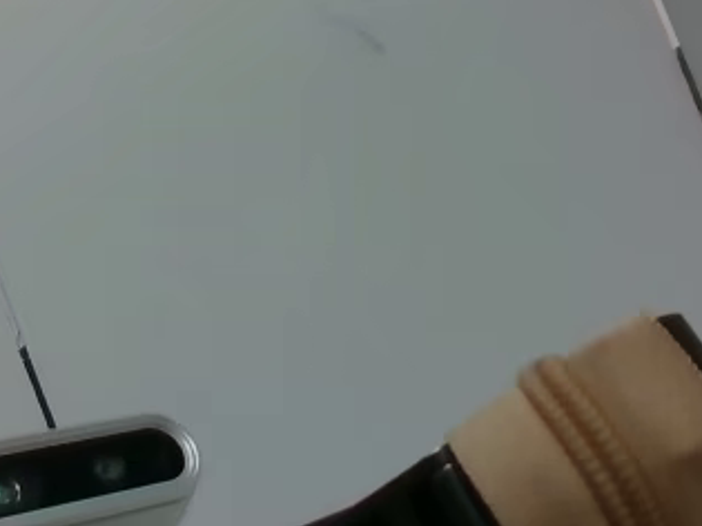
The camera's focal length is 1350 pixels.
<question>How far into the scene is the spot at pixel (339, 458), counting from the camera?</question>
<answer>774 millimetres</answer>
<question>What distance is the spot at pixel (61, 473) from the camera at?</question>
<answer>266 millimetres</answer>
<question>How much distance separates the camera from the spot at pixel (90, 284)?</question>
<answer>752 millimetres</answer>
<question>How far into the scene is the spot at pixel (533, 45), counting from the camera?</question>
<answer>822 millimetres</answer>
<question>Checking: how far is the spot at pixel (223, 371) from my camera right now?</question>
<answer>764 millimetres</answer>
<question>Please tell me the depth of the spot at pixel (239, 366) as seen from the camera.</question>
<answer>766 millimetres</answer>
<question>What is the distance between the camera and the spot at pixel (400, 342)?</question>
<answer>787 millimetres</answer>
